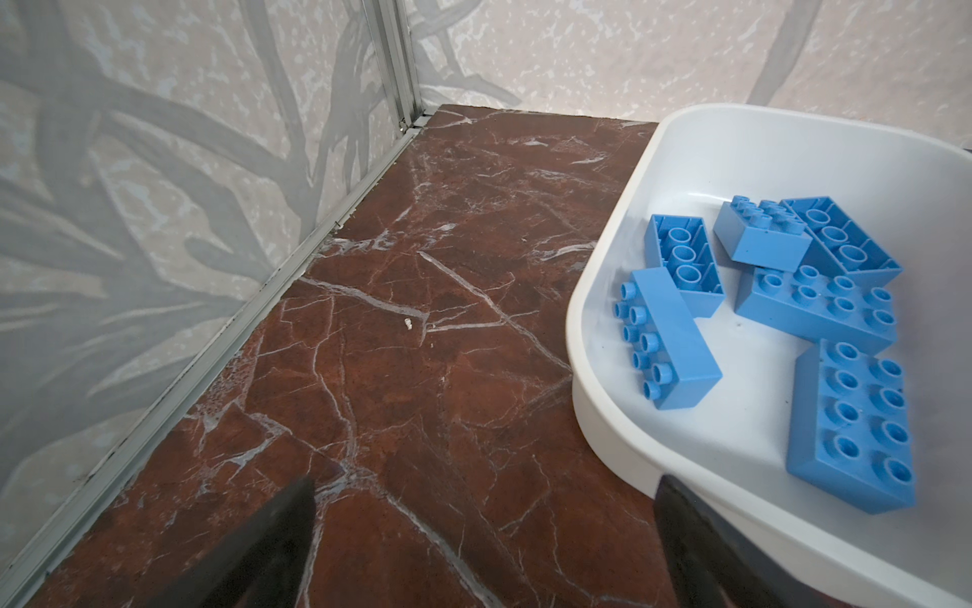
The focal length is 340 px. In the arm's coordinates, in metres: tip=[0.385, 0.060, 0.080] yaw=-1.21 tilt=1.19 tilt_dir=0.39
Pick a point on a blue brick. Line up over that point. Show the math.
Blue brick: at (848, 452)
Where the gripper would land: (493, 545)
Gap right in the image ≈ 0.149 m
Gap up in the image ≈ 0.025 m
Image right, in the arm's axes = (cos(yaw), sin(yaw)) = (cos(-1.21), sin(-1.21)) = (0.353, -0.936)
Image up, in the arm's axes = (-sin(yaw), cos(yaw)) = (0.936, 0.353)
Move = gap right · image right + gap up · image up = 0.149 · (0.353, -0.936) + 0.025 · (0.936, 0.353) = (0.076, -0.131) m
Target = tip + move = (0.385, 0.060) + (0.076, -0.131) = (0.461, -0.071) m
Distance to move = √(0.076² + (-0.131)²) = 0.151 m
Already lined up (within 0.02 m)? 0.151 ≥ 0.02, so no
